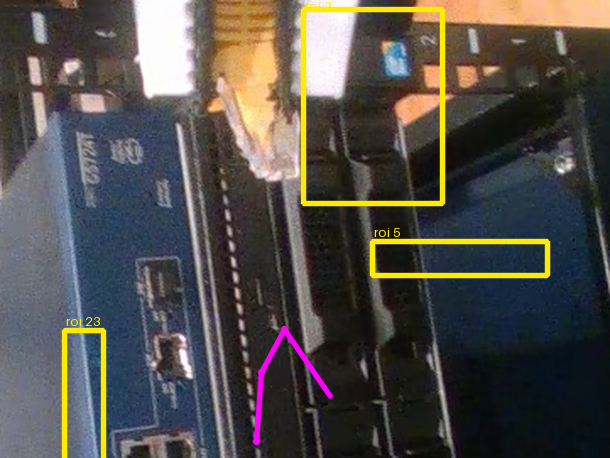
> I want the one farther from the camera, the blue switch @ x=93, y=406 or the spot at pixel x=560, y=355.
The spot at pixel x=560, y=355
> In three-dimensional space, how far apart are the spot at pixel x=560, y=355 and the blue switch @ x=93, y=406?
0.243 m
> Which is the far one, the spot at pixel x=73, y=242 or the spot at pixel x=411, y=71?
The spot at pixel x=411, y=71
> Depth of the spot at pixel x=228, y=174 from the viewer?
0.364 m
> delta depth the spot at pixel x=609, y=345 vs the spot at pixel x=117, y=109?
0.081 m
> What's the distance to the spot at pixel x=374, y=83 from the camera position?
0.391 m
